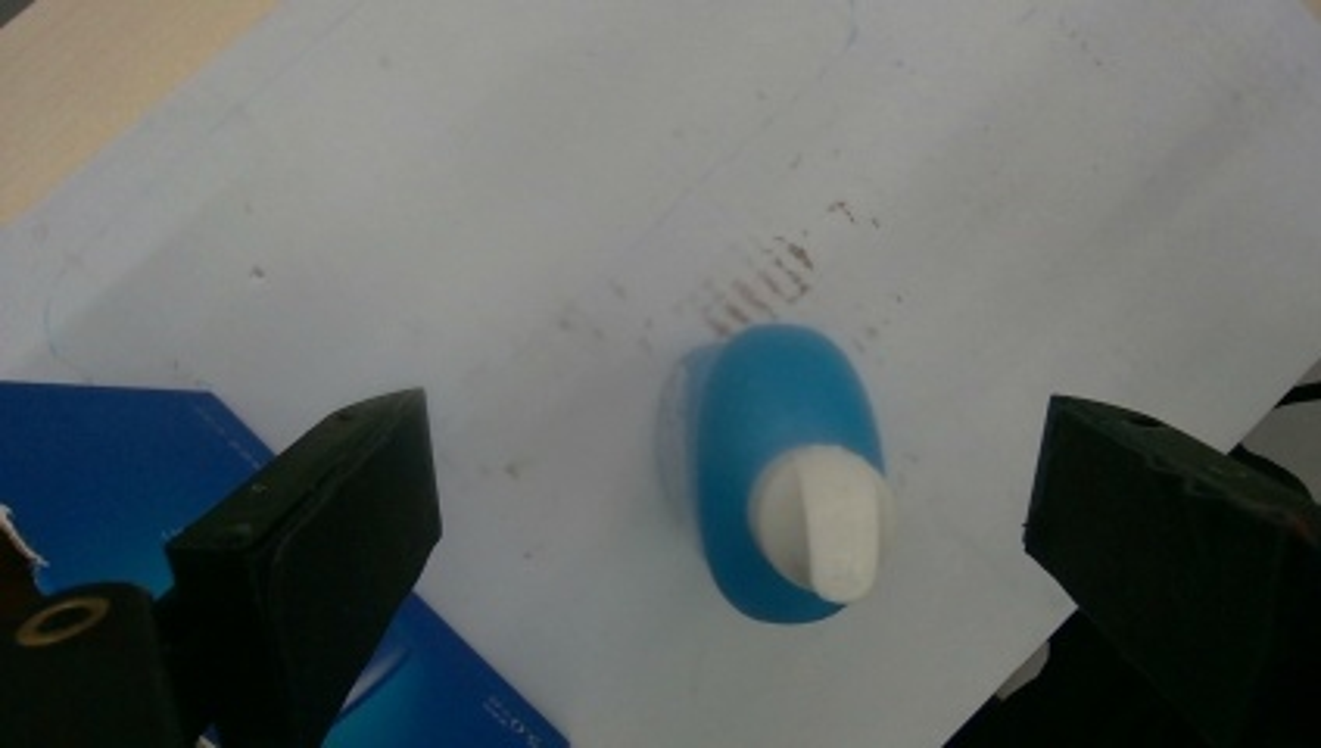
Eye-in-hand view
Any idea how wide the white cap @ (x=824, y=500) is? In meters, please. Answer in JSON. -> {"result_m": 0.029}
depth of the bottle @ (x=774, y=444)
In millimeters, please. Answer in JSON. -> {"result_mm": 165}
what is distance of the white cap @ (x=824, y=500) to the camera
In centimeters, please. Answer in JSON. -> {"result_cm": 14.8}
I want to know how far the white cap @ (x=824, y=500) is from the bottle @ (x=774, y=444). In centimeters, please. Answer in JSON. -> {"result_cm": 2.2}
